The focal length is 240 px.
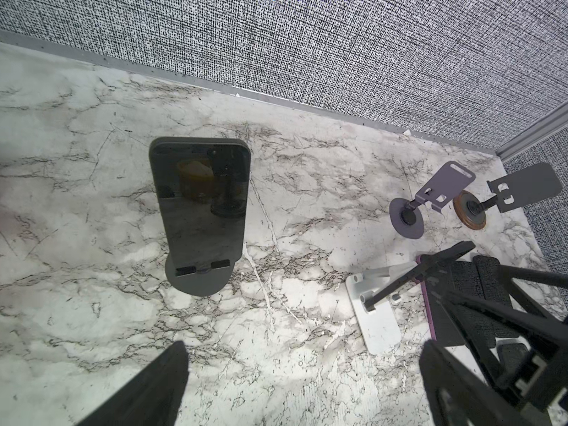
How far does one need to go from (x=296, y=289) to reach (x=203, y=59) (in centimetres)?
41.2

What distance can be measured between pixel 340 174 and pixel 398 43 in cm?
25.0

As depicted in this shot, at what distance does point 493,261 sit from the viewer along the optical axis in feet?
1.529

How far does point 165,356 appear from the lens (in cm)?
8.5

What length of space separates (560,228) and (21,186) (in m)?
1.062

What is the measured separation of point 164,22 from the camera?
0.401 m

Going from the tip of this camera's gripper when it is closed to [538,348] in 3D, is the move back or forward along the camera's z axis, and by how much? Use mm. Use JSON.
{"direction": "forward", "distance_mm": 37}

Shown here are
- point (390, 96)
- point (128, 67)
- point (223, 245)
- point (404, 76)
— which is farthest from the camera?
point (390, 96)

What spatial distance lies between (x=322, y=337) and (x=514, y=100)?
0.701 m

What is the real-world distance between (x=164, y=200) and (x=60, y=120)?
27.6cm

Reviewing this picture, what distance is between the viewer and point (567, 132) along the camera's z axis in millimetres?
563

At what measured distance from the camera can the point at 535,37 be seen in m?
0.426

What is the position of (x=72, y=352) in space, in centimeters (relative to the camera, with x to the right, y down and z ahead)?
(-21.6, 13.4, 26.1)

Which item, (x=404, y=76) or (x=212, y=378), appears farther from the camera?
(x=404, y=76)

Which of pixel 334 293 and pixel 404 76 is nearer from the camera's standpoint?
pixel 334 293

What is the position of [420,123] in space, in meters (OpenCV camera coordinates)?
(0.355, -0.217, 0.591)

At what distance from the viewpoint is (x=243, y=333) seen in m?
0.307

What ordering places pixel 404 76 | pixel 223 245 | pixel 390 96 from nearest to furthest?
pixel 223 245 → pixel 404 76 → pixel 390 96

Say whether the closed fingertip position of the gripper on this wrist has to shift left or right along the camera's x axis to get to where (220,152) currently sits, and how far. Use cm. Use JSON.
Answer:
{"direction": "left", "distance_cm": 5.4}

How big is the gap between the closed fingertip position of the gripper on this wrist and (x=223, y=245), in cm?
18.4

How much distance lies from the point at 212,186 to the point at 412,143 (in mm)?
528

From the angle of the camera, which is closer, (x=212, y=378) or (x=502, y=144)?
(x=212, y=378)

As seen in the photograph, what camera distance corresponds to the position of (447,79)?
496 millimetres

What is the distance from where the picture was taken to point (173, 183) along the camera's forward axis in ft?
0.627

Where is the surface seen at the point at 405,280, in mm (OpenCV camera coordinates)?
(131, 68, 244)

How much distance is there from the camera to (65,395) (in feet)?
0.812

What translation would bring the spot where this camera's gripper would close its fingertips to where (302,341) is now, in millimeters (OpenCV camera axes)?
(19, 111, 227)
